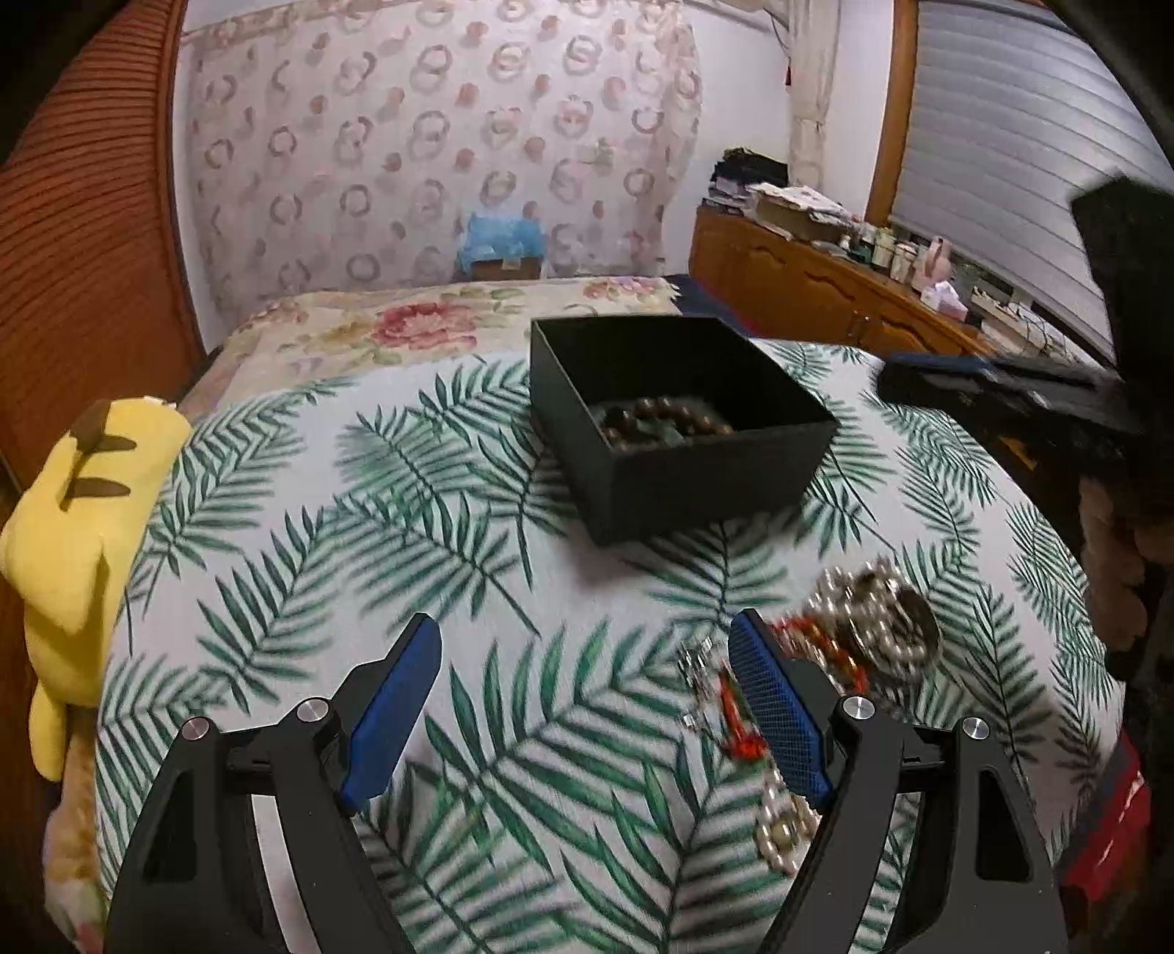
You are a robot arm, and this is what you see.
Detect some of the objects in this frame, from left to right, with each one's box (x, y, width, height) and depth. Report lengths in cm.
floral bed: [181, 277, 497, 142]; 90.3 cm
blue plastic bag: [457, 214, 88, 60]; 170.0 cm
small cardboard box: [470, 257, 73, 24]; 169.3 cm
black open box: [530, 315, 308, 230]; 18.5 cm
wooden cabinet: [690, 209, 298, 148]; 157.0 cm
small cardboard box: [750, 194, 97, 50]; 137.2 cm
pink bottle: [911, 236, 42, 56]; 105.6 cm

